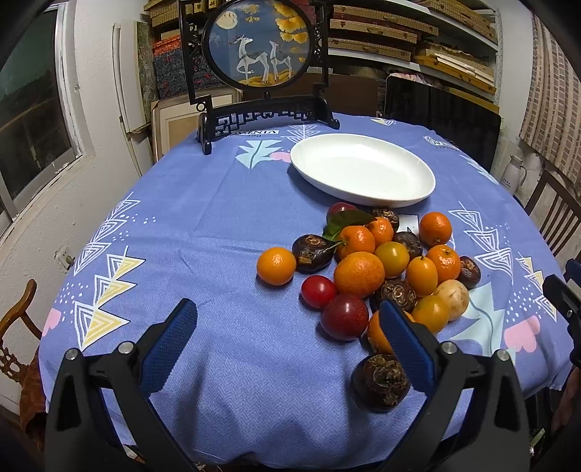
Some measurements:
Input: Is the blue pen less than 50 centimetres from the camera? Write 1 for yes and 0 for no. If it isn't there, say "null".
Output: null
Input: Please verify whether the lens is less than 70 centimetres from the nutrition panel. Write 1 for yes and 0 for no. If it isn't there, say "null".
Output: null
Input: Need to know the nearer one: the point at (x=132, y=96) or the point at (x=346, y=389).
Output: the point at (x=346, y=389)
